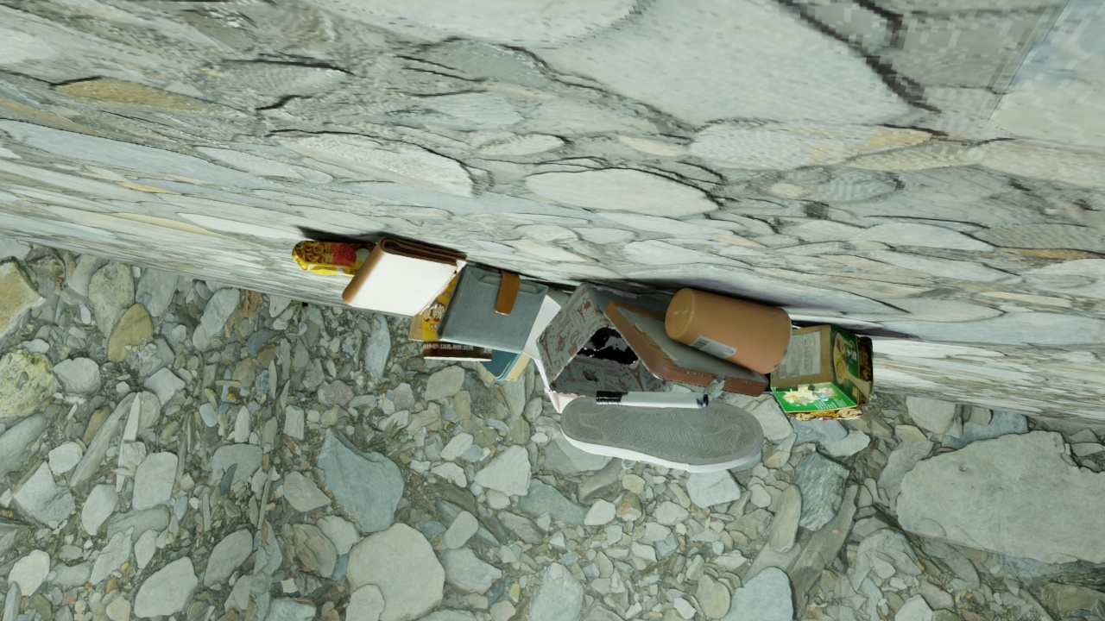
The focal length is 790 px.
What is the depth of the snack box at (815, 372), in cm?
102.1
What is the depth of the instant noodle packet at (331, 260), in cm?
98.0
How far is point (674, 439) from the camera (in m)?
0.923
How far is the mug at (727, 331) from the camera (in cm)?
87.8
